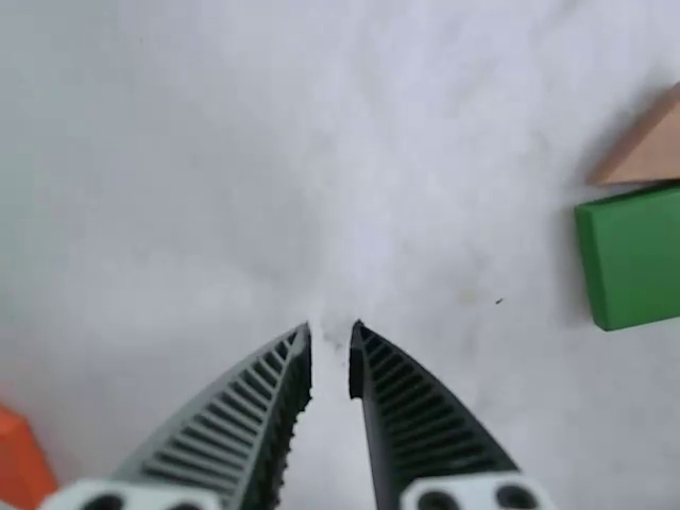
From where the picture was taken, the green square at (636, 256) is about 4.8 inches away.
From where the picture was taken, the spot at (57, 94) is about 5.2 inches away.
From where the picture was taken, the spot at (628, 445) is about 5.6 inches away.
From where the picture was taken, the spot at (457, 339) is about 5.5 inches away.
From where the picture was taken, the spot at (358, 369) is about 4.5 inches away.
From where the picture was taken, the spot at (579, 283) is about 5.2 inches away.
